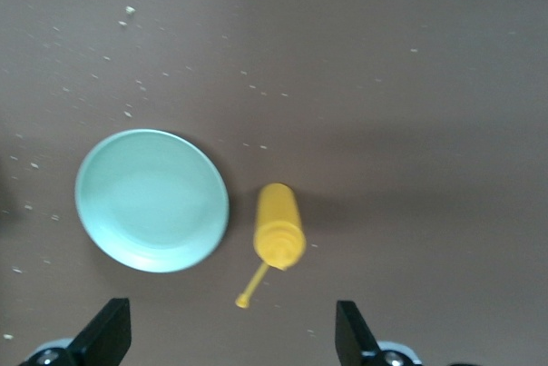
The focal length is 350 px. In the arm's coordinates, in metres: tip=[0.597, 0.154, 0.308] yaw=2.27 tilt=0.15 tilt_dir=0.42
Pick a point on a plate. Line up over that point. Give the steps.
Plate: pixel (151, 196)
Spot straight below the gripper: (258, 165)
Error right in the picture ≈ -0.145 m
Error up in the picture ≈ -0.042 m
Picture right, in the arm's axes = (cos(yaw), sin(yaw)) = (cos(2.27), sin(2.27)) = (-0.644, 0.765)
Picture up, in the arm's axes = (-sin(yaw), cos(yaw)) = (-0.765, -0.644)
Move = error right × picture right + error up × picture up = -0.145 × (-0.644, 0.765) + (-0.042) × (-0.765, -0.644) = (0.126, -0.084) m
Goal = tip + move = (0.597, 0.154) + (0.126, -0.084) = (0.723, 0.070) m
Distance to move = √(0.126² + (-0.084)²) = 0.151 m
Lined up already (within 0.02 m)? 0.151 ≥ 0.02, so no
